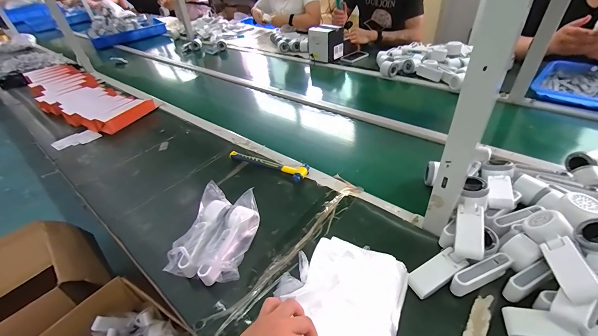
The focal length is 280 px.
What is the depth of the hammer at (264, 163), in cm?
77.1
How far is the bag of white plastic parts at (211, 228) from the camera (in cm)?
56.6
